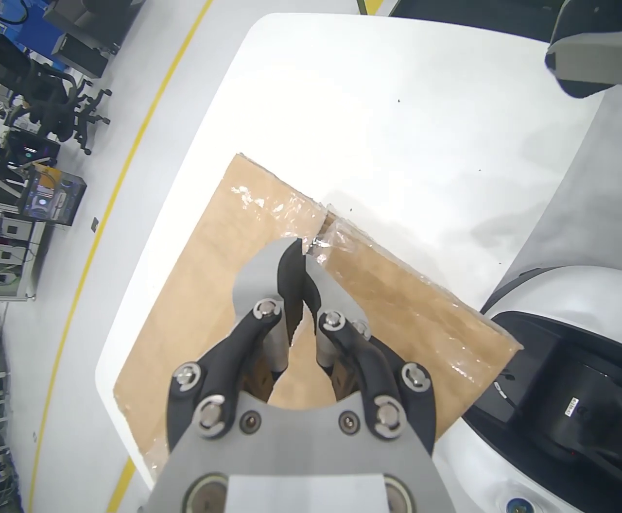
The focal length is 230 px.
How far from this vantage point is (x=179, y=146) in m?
1.582

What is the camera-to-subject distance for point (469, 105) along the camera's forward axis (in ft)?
0.891

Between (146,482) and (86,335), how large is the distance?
207.1 centimetres

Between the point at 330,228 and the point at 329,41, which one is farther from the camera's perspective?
the point at 329,41

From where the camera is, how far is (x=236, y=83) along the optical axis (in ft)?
1.511

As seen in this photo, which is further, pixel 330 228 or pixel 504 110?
pixel 504 110

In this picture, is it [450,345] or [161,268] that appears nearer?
[450,345]

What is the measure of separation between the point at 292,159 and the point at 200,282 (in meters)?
0.261

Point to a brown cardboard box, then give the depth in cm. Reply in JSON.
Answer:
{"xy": [205, 273], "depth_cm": 21.2}

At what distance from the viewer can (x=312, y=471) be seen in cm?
5.1

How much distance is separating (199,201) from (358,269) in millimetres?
426

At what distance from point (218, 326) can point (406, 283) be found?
15.1 cm

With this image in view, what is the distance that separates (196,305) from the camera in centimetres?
21.2

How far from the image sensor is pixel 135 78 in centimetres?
204.9

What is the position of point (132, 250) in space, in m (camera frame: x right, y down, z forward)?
(-1.268, -0.063, 1.683)

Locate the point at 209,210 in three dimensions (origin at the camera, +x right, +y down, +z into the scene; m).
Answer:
(-0.089, -0.046, 0.220)

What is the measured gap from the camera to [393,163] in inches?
12.07

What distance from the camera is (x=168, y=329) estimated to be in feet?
0.746
